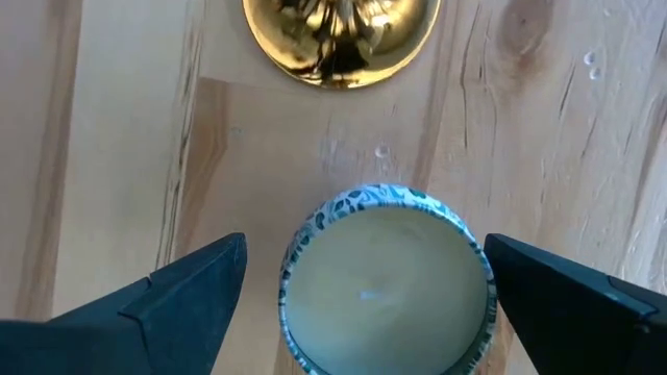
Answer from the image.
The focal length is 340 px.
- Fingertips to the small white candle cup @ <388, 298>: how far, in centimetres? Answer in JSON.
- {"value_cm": 1.8}
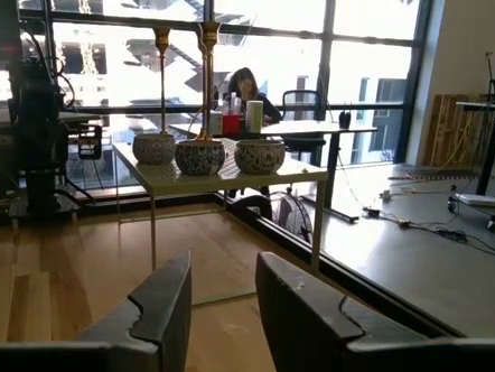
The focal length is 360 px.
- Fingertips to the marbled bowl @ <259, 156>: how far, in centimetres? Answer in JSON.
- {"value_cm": 33.3}
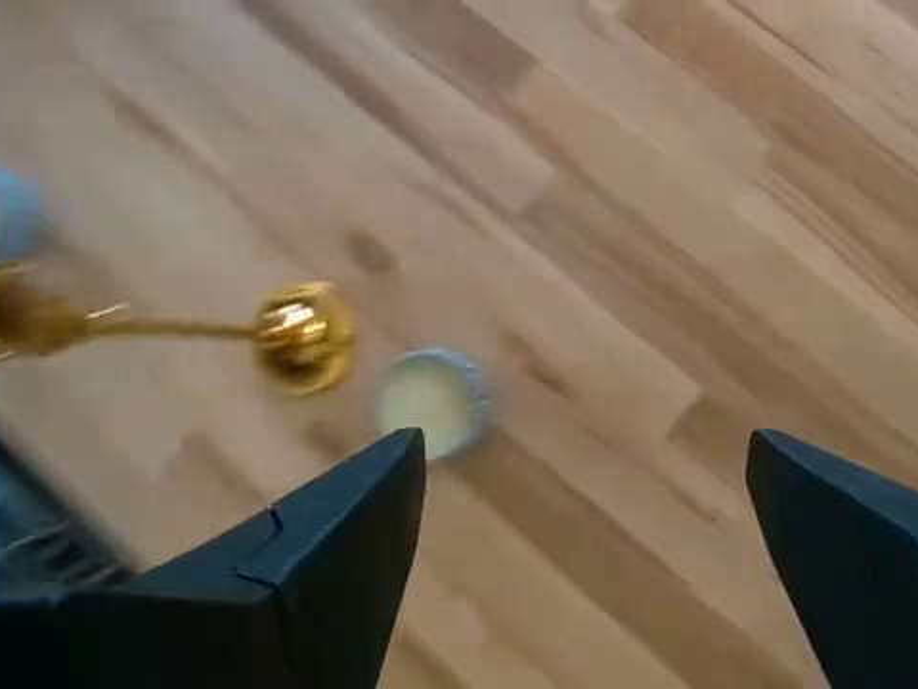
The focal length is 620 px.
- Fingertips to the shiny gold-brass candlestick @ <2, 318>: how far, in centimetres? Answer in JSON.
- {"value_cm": 21.0}
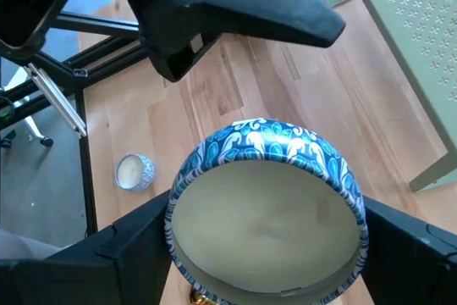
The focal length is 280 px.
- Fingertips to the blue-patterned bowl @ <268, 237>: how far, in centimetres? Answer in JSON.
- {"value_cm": 1.7}
